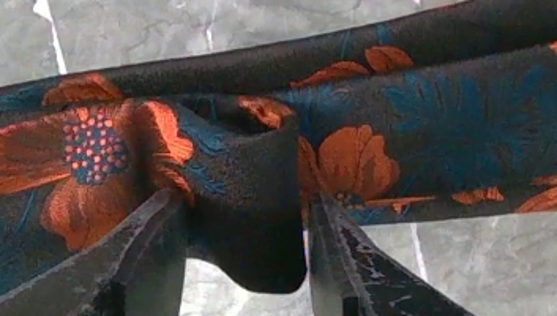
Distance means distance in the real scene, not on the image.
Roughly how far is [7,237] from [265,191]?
0.05 m

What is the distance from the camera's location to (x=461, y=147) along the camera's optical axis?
0.15 meters

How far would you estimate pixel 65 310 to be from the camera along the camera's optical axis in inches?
3.27

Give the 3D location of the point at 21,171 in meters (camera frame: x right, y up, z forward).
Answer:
(-0.050, -0.003, 0.133)

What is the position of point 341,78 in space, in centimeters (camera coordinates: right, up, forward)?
(1.4, 1.8, 15.2)

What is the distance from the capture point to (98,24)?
0.16 metres

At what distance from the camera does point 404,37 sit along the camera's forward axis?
0.483 feet

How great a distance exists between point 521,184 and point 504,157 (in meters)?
0.01

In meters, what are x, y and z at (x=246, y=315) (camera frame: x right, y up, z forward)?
(-0.009, -0.044, 0.193)

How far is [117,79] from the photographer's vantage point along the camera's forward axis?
15.7 centimetres

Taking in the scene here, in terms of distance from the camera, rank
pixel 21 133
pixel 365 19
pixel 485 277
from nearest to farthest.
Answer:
pixel 21 133, pixel 365 19, pixel 485 277

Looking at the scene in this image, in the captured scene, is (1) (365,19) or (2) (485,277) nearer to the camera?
(1) (365,19)

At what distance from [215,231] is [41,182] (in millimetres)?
36

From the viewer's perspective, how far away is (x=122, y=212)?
138 millimetres

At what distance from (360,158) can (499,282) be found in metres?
0.06

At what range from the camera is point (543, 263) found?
179 mm

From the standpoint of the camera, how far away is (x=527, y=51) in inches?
5.64

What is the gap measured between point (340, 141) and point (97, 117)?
53 millimetres

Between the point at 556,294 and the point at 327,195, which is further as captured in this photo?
the point at 556,294

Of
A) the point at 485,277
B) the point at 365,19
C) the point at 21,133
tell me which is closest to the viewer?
the point at 21,133

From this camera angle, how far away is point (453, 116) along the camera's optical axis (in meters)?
0.15

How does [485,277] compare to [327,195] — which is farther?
[485,277]

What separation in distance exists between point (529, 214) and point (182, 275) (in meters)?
0.09
